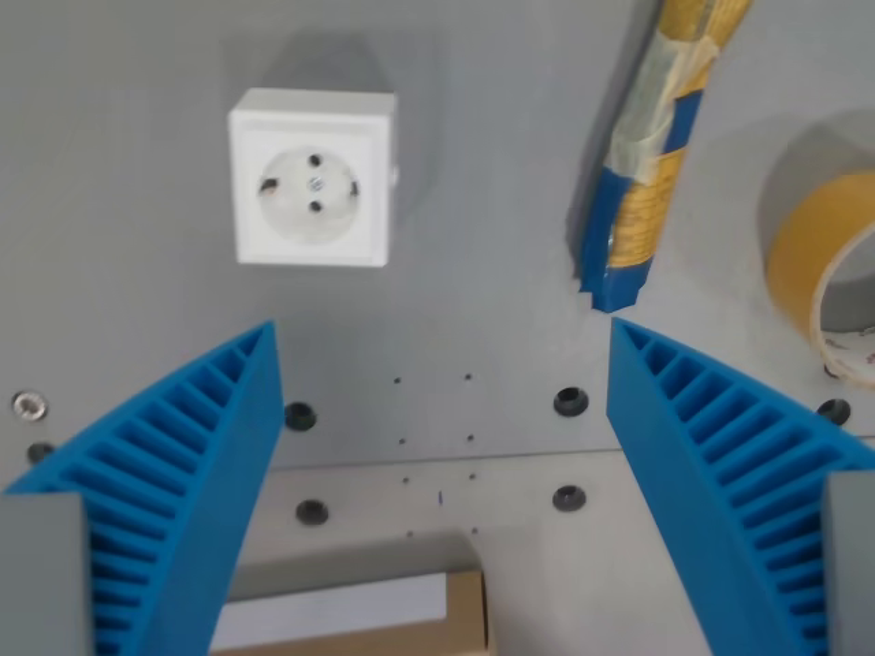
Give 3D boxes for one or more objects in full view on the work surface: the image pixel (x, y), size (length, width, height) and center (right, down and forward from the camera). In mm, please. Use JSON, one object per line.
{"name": "white power socket", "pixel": [315, 172], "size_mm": [64, 64, 51], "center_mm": [-49, -65, 351]}

